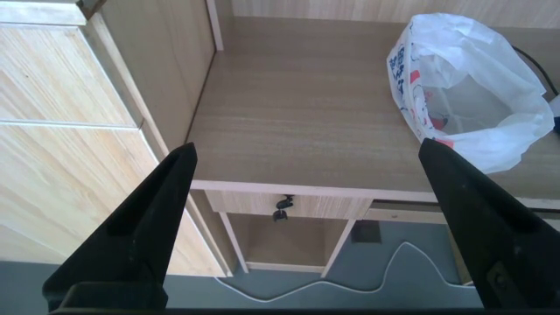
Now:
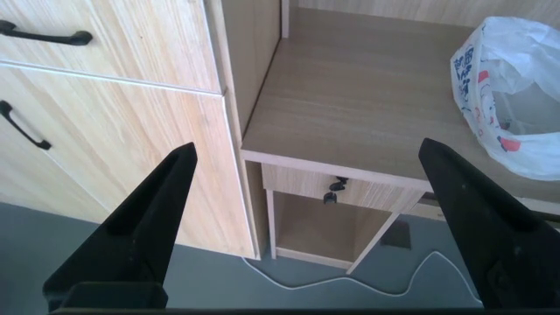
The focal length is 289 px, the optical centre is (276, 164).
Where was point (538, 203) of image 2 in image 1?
hidden
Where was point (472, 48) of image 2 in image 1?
[402, 48]
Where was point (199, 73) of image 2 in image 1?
[106, 109]
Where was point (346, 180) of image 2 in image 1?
[292, 197]
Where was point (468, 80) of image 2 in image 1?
[402, 80]
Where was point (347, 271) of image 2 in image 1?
[322, 275]
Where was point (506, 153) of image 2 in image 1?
hidden
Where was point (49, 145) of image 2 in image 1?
out of view
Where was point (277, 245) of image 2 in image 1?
[247, 260]
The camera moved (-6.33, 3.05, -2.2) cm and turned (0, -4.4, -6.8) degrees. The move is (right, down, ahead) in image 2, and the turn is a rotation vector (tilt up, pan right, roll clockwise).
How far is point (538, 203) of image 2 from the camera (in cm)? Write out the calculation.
Match in image 1: hidden, so can't triangulate
Estimated depth ~ 43.7 cm
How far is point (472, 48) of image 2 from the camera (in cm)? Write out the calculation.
Match in image 1: (402, 48)
Lens distortion: small
With the camera's turn undone = (402, 48) rotated by (0, 4.4, 6.8) degrees = (443, 61)
Disparity in x = 443 - 472 = -29 px
Pixels from centre = 443 - 276 = 167 px
Depth = (focal length * move right - pixels from centre * move ahead) / disparity = (289 * (-6.33) - 167 * (-2.2)) / (-29) = (-1829.37 - (-367.4)) / (-29) = -1461.97 / (-29) = 50.4 cm
